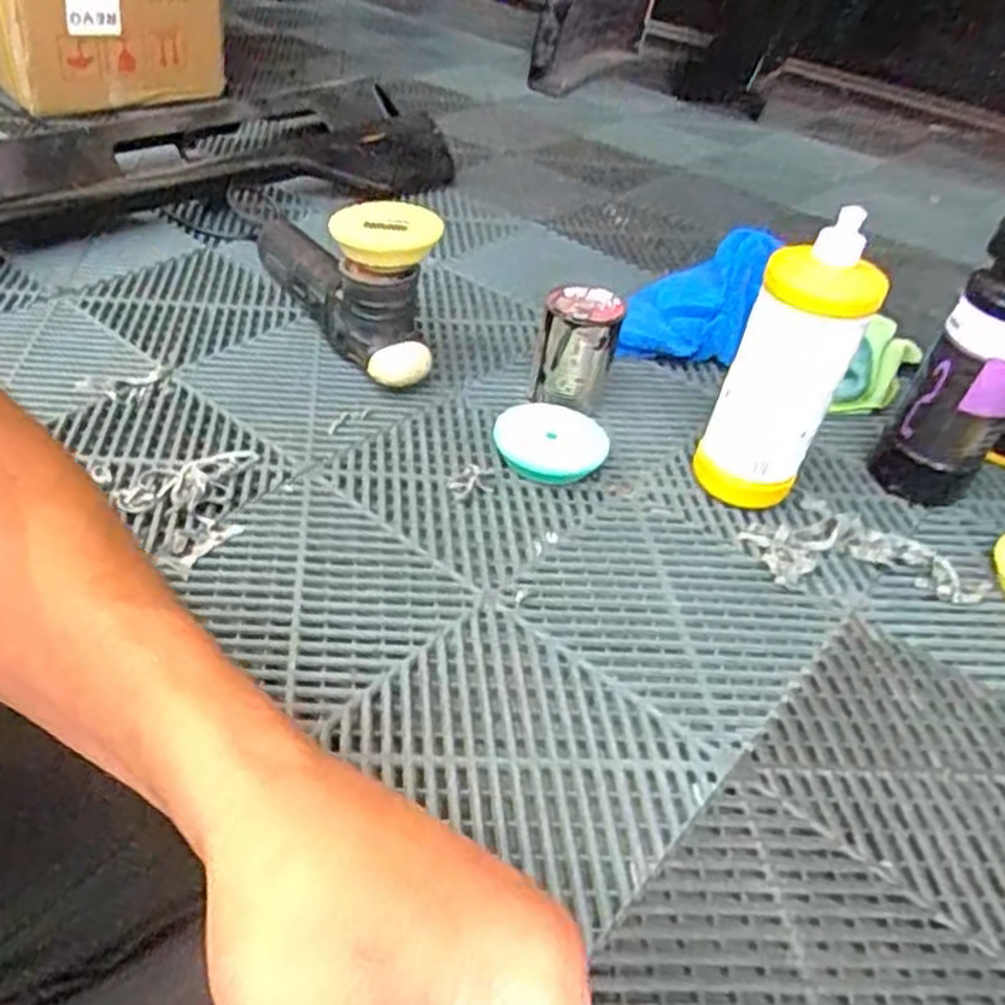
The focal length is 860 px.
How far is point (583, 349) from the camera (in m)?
0.795
